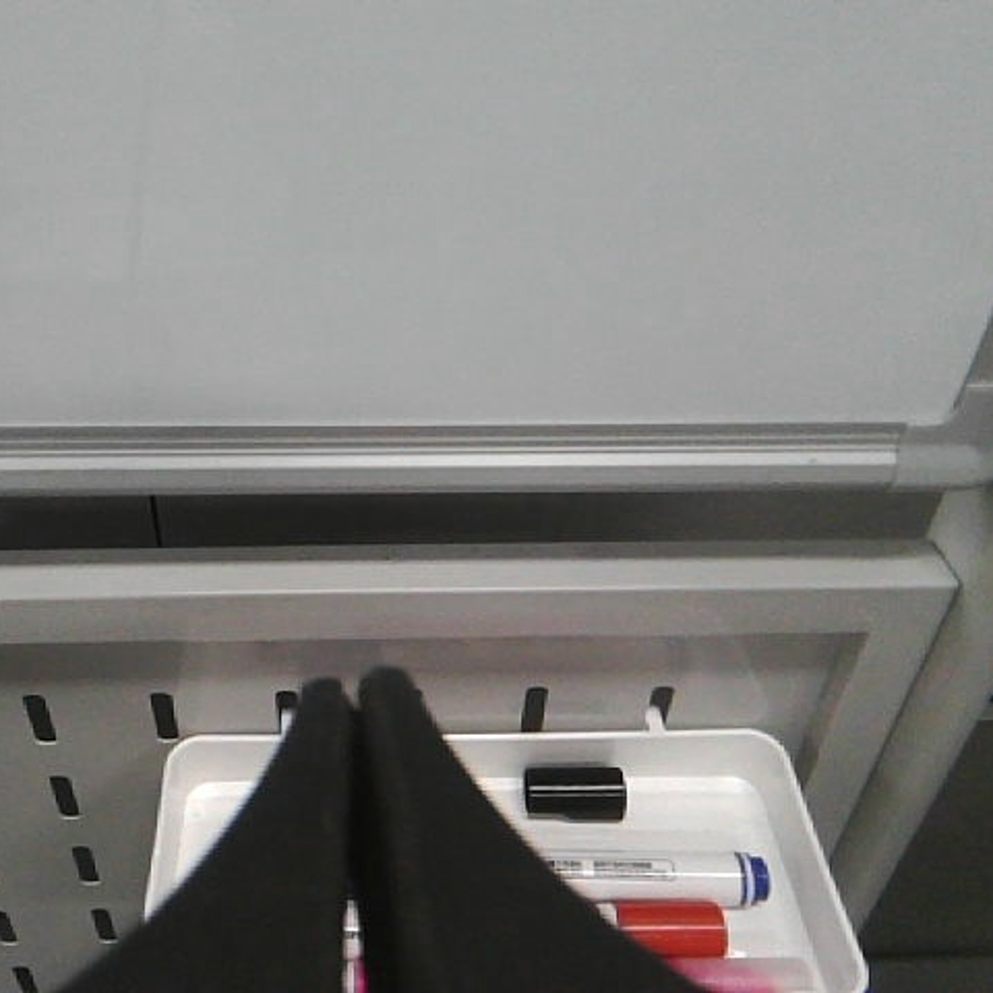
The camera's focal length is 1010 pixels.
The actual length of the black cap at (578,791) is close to 3.2 centimeters.
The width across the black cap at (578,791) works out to 1.7 centimeters.
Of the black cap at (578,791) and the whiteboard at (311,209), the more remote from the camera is the black cap.
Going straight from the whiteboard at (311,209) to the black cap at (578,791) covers 20.9 centimeters.
